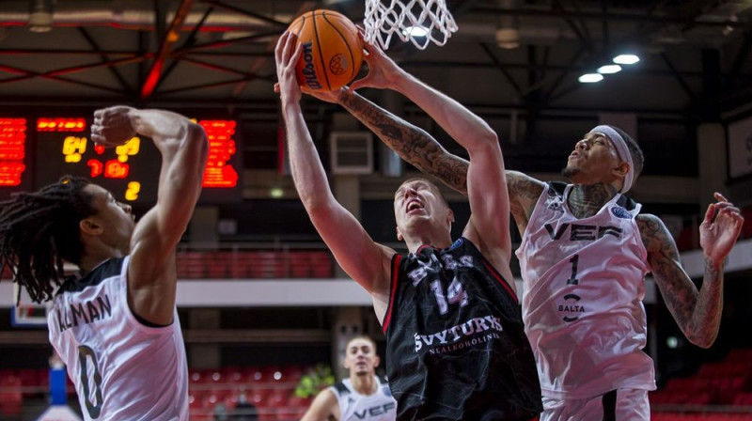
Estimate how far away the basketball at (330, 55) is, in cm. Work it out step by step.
Edge pixels: (325, 9), (325, 91)
True size: about 29.7 cm
Apparent size = 91 - 9 = 82 px
Focal length: about 1000 px
Depth = focal length * true size / apparent size = 1000 * 29.7 / 82 = 362.2 cm
